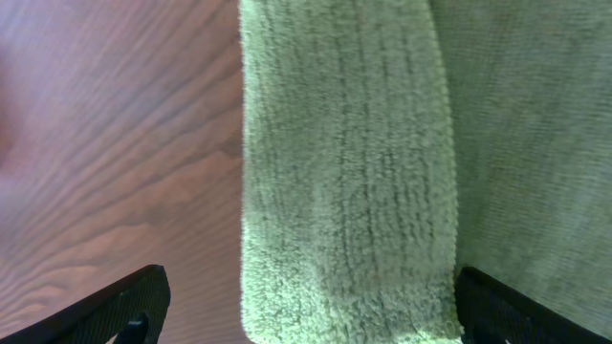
What's the depth of the point at (74, 194) in this frame? Report lengths in mm. Reply in plain English.
The camera sees the point at (74, 194) at a depth of 236 mm.
What's the depth of the point at (54, 209) in this frame? Report lengths in mm. Reply in plain English.
The camera sees the point at (54, 209) at a depth of 259 mm.
What's the depth of the point at (48, 92) in this frame? Report lengths in mm. Reply in plain English.
The camera sees the point at (48, 92) at a depth of 237 mm.
What's the depth of the point at (359, 74) in this frame? Report lengths in mm. Reply in plain English.
The camera sees the point at (359, 74) at a depth of 99 mm.
